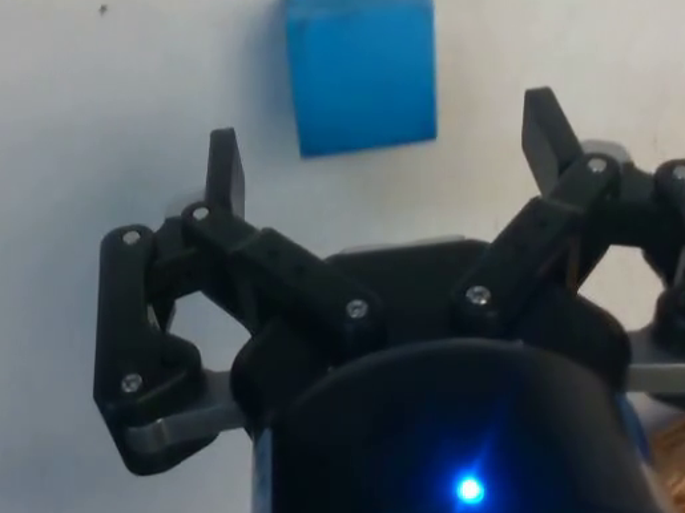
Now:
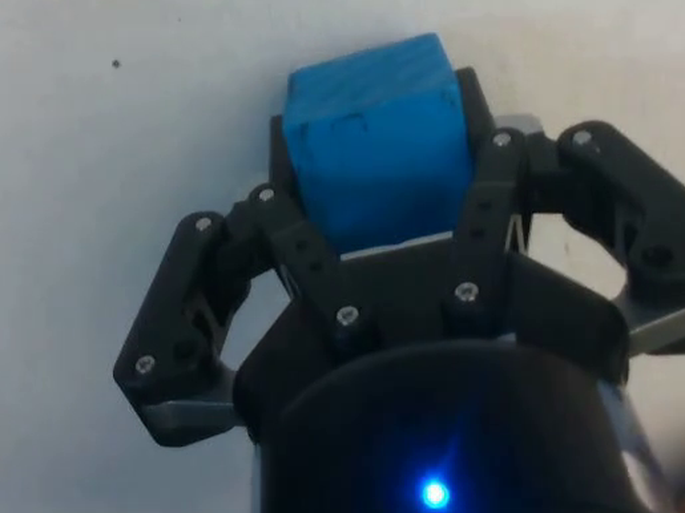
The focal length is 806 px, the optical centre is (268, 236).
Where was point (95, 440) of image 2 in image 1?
[26, 396]
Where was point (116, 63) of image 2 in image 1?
[103, 8]
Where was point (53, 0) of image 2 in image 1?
out of view
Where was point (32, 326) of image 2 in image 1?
out of view
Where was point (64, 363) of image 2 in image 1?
[5, 313]
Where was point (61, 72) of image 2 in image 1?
[45, 15]
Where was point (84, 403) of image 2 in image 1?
[20, 356]
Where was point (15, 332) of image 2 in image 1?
out of view
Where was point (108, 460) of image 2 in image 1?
[37, 417]
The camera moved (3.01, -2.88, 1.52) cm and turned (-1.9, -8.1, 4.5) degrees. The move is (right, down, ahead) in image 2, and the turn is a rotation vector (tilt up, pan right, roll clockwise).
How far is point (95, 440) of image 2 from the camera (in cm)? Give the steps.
In image 1: (26, 396)
Lens distortion: small
Corrected for the turn = (26, 396) rotated by (1.9, 8.1, -4.5) degrees = (159, 377)
Parallax in x = 159 - 95 = 64 px
Pixels from centre = 159 - 268 = -109 px
Depth = (focal length * move right - pixels from centre * move ahead) / parallax = (806 * 3.01 - (-109) * 1.52) / 64 = (2426.06 - (-165.68)) / 64 = 2591.74 / 64 = 40.5 cm
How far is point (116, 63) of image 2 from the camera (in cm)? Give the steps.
In image 1: (103, 8)
Lens distortion: small
Corrected for the turn = (103, 8) rotated by (1.9, 8.1, -4.5) degrees = (200, -7)
Parallax in x = 200 - 116 = 84 px
Pixels from centre = 200 - 268 = -68 px
Depth = (focal length * move right - pixels from centre * move ahead) / parallax = (806 * 3.01 - (-68) * 1.52) / 84 = (2426.06 - (-103.36)) / 84 = 2529.42 / 84 = 30.1 cm
